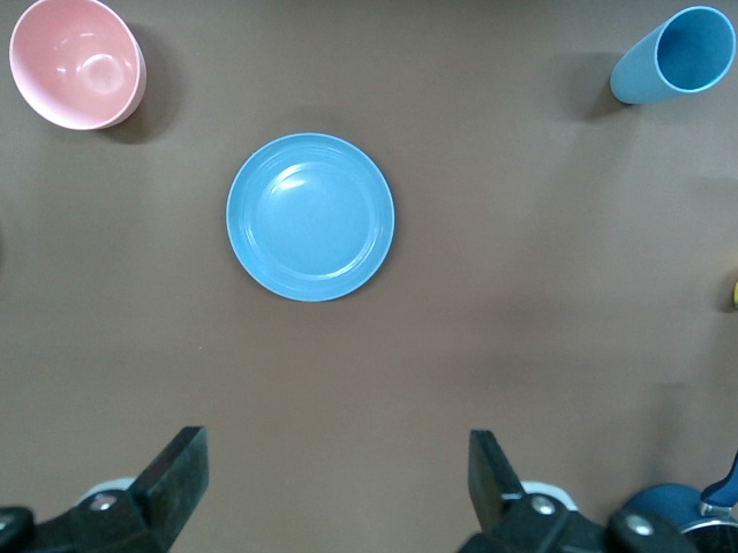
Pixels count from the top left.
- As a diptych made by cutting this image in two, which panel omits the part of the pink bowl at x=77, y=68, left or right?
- right
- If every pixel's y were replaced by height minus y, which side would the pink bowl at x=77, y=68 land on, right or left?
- left
